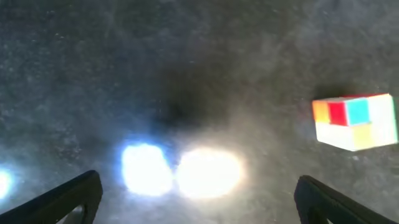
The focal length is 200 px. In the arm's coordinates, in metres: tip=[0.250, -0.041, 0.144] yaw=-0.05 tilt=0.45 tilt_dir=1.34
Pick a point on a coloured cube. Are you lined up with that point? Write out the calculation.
Coloured cube: at (355, 121)
Spot straight below the gripper: (189, 134)
Offset right in the picture ≈ 0.160 m
Offset up in the picture ≈ 0.021 m
Picture right, in the arm's axes = (cos(yaw), sin(yaw)) = (cos(-0.05), sin(-0.05)) = (0.999, -0.050)
Picture up, in the arm's axes = (-sin(yaw), cos(yaw)) = (0.050, 0.999)
Move = offset right * picture right + offset up * picture up = 0.160 * (0.999, -0.050) + 0.021 * (0.050, 0.999) = (0.161, 0.013) m
Goal = tip + move = (0.250, -0.041) + (0.161, 0.013) = (0.411, -0.028) m
Length of the move = sqrt(0.161^2 + 0.013^2) = 0.162 m
Lined up (within 0.02 m)? 0.162 >= 0.02, so no
